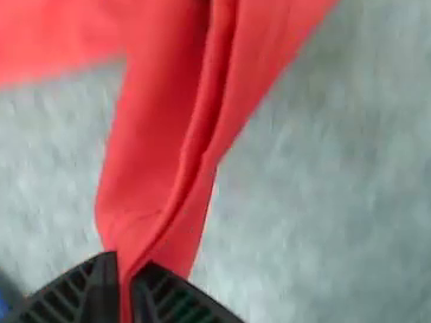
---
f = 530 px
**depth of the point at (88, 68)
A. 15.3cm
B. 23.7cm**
B. 23.7cm

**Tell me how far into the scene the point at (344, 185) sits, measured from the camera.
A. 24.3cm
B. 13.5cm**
A. 24.3cm

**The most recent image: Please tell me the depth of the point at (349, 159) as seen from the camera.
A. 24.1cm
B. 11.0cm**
A. 24.1cm

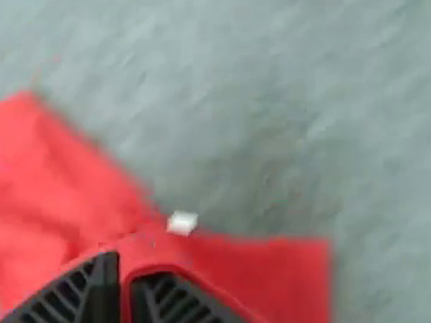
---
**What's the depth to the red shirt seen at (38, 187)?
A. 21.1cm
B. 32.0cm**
B. 32.0cm

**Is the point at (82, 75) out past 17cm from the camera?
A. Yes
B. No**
A. Yes

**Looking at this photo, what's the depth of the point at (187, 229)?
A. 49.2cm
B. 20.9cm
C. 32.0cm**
C. 32.0cm

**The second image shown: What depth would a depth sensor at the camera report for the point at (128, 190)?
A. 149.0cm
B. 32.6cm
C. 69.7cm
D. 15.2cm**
B. 32.6cm

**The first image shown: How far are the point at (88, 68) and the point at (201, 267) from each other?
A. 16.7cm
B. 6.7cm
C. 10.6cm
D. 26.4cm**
C. 10.6cm

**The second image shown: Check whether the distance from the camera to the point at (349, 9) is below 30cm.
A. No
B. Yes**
A. No

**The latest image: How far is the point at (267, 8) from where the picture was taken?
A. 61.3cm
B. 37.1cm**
B. 37.1cm

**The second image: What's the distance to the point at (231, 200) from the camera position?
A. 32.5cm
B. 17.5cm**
A. 32.5cm

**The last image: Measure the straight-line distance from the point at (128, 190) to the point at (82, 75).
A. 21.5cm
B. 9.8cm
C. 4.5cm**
B. 9.8cm

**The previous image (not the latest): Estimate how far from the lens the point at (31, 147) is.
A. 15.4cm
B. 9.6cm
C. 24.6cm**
C. 24.6cm

